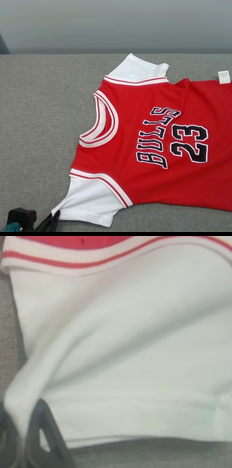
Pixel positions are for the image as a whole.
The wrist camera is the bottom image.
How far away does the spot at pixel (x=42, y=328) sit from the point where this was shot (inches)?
5.5 inches
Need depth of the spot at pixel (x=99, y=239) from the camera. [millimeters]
175 millimeters
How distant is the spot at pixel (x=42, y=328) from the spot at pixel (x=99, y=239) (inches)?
2.4 inches
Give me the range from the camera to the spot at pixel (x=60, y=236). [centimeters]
16.8 centimeters
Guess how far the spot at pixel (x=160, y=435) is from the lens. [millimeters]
141 millimeters
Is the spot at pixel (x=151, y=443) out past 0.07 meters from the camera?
yes
